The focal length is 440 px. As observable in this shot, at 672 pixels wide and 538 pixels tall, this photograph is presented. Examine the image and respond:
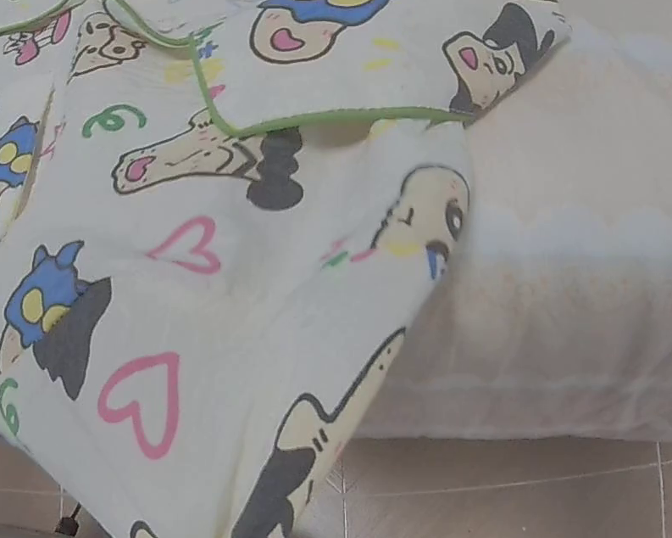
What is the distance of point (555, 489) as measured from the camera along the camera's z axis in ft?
1.580

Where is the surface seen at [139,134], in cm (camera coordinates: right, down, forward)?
(-6.1, -4.6, 13.3)

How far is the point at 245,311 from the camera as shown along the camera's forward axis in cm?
9.2

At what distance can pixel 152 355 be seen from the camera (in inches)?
3.30

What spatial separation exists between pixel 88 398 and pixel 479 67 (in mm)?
149

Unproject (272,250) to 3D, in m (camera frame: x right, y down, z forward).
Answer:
(-0.015, -0.004, 0.105)

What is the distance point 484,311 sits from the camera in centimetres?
14.7

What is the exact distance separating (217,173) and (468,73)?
3.38 inches

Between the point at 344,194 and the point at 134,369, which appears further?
the point at 344,194

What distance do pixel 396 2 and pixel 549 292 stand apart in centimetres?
10.0

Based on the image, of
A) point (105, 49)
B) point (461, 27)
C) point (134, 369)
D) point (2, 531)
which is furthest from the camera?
point (2, 531)

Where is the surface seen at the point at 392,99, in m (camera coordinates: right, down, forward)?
(0.018, -0.049, 0.131)

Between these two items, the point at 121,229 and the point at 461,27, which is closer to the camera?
the point at 121,229

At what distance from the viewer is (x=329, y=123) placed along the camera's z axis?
13.4 cm

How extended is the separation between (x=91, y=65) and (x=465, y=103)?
0.143 metres

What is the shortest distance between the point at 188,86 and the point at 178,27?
5.6 centimetres

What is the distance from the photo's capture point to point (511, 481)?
0.486 meters

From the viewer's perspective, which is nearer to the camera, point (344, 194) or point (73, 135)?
point (344, 194)

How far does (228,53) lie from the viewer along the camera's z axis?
142mm

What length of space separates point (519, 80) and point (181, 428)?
6.07 inches

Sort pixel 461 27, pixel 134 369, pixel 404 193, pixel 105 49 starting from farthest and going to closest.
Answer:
1. pixel 105 49
2. pixel 461 27
3. pixel 404 193
4. pixel 134 369

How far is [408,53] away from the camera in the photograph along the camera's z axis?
13.3 cm

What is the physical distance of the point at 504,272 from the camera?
5.52 inches
